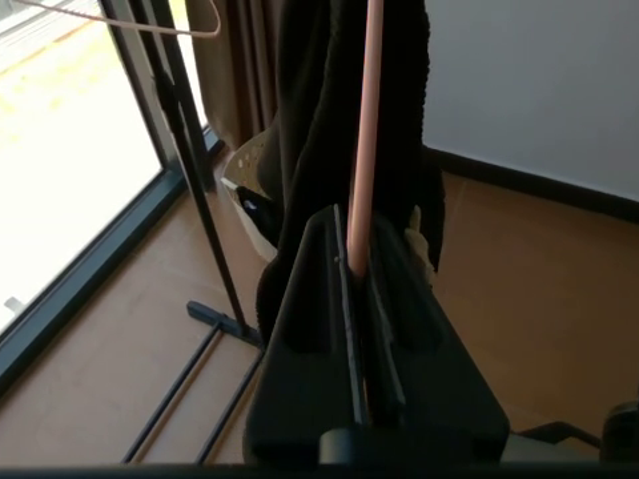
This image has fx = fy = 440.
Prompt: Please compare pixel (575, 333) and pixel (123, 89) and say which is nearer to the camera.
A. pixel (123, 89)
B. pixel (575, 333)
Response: B.

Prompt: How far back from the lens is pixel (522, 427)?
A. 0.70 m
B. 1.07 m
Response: B.

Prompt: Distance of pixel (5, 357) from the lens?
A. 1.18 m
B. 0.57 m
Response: A.

